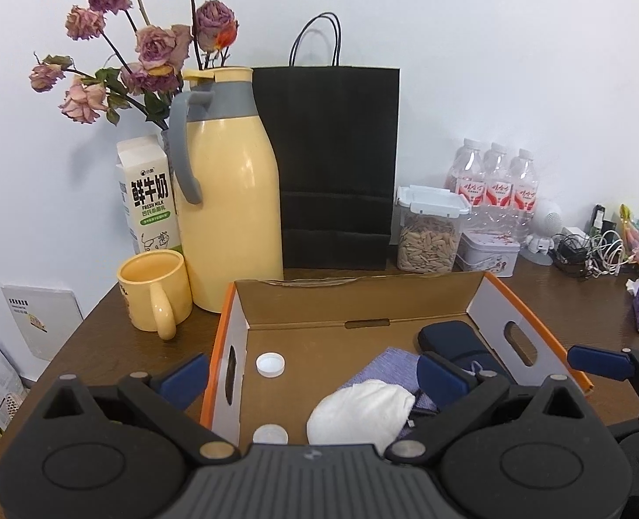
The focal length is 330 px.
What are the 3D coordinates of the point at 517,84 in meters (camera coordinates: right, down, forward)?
(0.391, -0.351, 0.491)

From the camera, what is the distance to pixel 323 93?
1.445 feet

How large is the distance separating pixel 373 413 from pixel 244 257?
0.790ft

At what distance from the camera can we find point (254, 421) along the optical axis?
273mm

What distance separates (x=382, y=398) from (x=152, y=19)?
73.2cm

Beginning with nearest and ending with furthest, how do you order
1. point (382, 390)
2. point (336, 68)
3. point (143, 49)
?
point (382, 390) < point (143, 49) < point (336, 68)

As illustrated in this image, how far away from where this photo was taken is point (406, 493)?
45 millimetres

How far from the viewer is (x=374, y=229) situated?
519 millimetres

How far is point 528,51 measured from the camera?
454mm

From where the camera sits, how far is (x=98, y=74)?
368 millimetres

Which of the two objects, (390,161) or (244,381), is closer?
(244,381)

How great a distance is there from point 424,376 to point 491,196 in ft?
1.751

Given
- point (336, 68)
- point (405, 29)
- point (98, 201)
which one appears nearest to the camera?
point (336, 68)

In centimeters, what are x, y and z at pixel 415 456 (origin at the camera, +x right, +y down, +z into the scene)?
(2.0, 4.0, 5.6)

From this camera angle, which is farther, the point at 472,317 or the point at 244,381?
the point at 472,317

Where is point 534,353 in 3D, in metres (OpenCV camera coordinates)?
(0.236, 0.099, 0.290)

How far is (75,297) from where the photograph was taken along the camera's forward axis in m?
0.745

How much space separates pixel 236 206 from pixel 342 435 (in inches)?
10.62

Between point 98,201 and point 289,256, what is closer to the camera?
point 289,256

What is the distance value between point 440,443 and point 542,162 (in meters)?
0.714

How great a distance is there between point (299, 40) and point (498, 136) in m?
0.415

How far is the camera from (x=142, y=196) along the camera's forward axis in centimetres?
43.6

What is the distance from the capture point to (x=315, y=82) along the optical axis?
1.425ft
